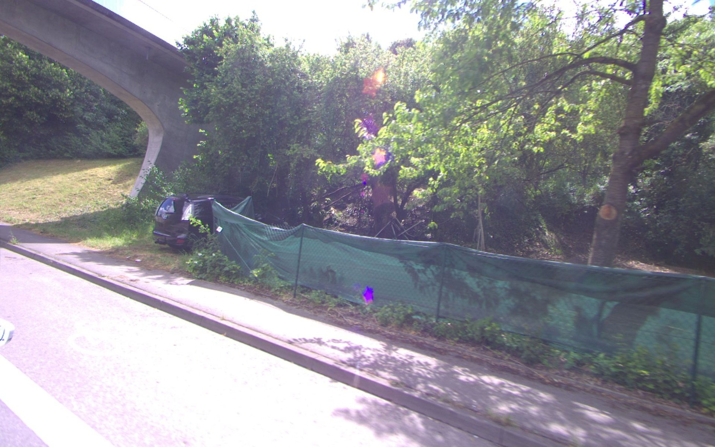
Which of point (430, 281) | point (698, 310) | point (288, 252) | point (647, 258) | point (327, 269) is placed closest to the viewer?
point (698, 310)

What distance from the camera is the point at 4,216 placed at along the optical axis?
1485cm

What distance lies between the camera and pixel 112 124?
2903 centimetres

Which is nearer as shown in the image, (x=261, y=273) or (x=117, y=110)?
(x=261, y=273)

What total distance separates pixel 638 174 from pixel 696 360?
7.00 feet

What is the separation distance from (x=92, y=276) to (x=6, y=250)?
4.25 meters

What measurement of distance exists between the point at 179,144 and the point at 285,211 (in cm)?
659

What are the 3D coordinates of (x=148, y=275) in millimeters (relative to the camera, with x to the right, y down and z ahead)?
(-4356, 836, 7582)

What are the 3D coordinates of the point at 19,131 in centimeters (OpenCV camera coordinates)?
(-2261, -654, 2449)

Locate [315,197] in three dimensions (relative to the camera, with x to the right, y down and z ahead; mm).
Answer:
(-2147, -1683, 17959)

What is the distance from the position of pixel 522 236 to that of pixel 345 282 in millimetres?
12320

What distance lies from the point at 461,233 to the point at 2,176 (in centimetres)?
2780

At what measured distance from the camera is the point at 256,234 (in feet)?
24.6

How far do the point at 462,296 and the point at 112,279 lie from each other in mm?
6296

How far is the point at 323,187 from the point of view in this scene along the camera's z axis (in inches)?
810

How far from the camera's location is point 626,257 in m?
15.2

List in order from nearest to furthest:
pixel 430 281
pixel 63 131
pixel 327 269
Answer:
pixel 430 281
pixel 327 269
pixel 63 131

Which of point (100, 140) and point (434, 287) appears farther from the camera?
point (100, 140)

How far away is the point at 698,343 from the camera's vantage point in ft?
12.6

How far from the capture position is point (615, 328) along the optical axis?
4.42 m

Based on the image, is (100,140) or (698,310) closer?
(698,310)

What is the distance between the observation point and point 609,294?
4.40 m

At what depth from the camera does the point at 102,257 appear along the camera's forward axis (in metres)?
9.14
